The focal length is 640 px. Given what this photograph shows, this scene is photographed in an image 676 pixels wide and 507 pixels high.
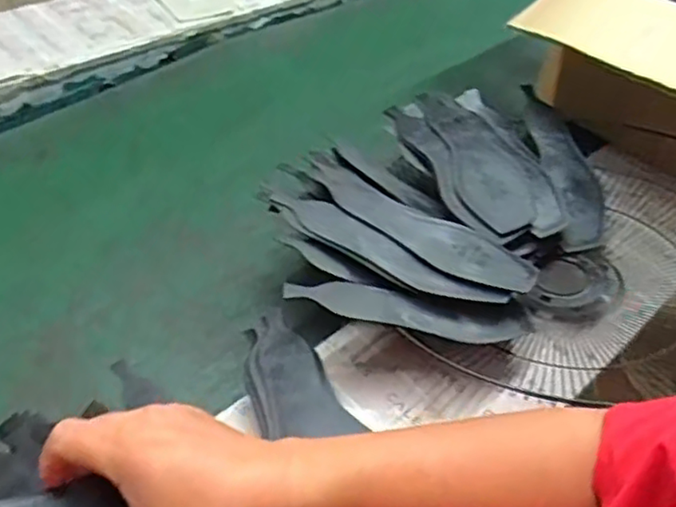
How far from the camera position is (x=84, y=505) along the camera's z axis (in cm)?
34.9

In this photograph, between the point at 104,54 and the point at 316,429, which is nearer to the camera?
the point at 316,429

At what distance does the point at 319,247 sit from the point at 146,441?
296 millimetres

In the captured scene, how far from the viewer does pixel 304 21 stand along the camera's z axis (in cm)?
117.5

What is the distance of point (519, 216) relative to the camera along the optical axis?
668mm

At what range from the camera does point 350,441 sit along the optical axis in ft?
1.216

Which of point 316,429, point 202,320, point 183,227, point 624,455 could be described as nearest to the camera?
point 624,455

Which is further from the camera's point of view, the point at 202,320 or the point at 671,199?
the point at 671,199

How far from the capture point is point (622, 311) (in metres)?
0.650

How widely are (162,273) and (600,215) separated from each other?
0.502 m

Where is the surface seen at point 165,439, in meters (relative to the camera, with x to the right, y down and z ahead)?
(-0.089, 0.095, 0.328)

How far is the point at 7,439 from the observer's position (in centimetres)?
49.4

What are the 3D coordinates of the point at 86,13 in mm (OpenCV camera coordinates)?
(-398, -379, 1017)

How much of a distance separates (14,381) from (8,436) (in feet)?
0.384

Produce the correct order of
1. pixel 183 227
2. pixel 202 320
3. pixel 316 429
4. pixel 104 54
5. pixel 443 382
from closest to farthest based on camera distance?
1. pixel 316 429
2. pixel 443 382
3. pixel 202 320
4. pixel 183 227
5. pixel 104 54

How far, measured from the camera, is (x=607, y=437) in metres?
0.357

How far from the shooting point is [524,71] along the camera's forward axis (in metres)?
1.067

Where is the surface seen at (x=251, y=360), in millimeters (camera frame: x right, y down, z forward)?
(-74, 91, 541)

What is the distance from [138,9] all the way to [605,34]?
2.333 feet

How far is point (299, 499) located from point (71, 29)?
2.946 ft

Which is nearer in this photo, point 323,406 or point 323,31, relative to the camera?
point 323,406

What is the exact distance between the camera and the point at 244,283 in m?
0.688

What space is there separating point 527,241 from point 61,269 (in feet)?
1.651
